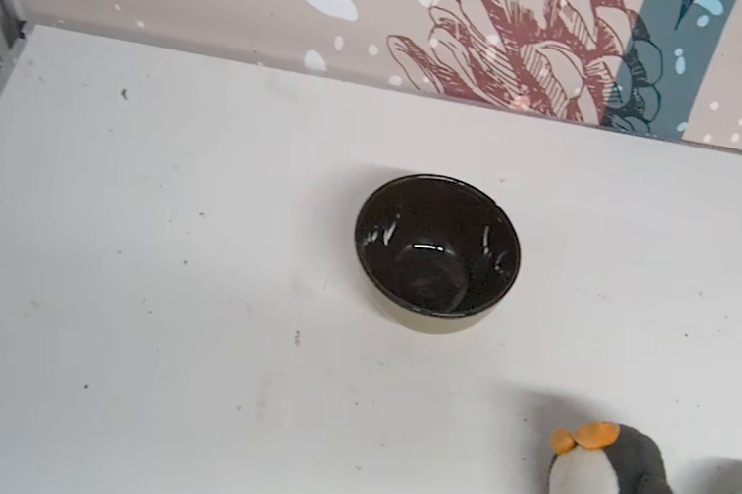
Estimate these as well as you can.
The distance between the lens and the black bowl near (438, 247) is 48.8 centimeters.
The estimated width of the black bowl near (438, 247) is 10.9 centimeters.
